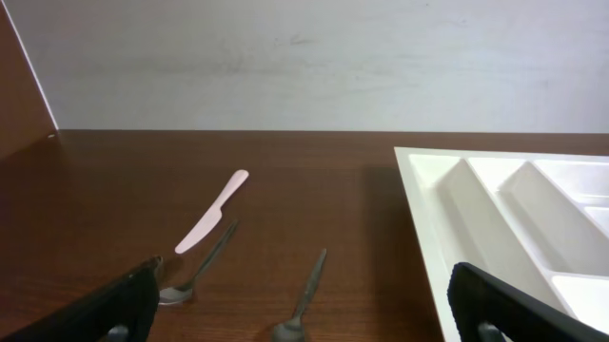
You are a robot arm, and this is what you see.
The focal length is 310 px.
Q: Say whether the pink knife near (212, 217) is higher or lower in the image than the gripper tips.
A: In the image, the pink knife near (212, 217) appears higher than the gripper tips.
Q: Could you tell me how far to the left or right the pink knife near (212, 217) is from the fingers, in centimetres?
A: Best guess: 11.5 centimetres left.
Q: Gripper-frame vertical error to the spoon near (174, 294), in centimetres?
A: Move the gripper 15.2 centimetres down.
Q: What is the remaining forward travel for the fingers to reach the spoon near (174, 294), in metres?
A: Approximately 0.130 metres.
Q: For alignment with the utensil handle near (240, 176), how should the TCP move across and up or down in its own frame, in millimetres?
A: Shift 98 millimetres left and 136 millimetres down.
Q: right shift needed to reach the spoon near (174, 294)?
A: nope
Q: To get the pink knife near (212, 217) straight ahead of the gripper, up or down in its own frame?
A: Move the gripper down.
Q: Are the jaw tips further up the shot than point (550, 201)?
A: Nope.
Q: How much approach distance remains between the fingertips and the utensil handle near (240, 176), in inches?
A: 13.3 inches forward.
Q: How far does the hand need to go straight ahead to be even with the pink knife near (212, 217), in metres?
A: About 0.247 metres along the axis.
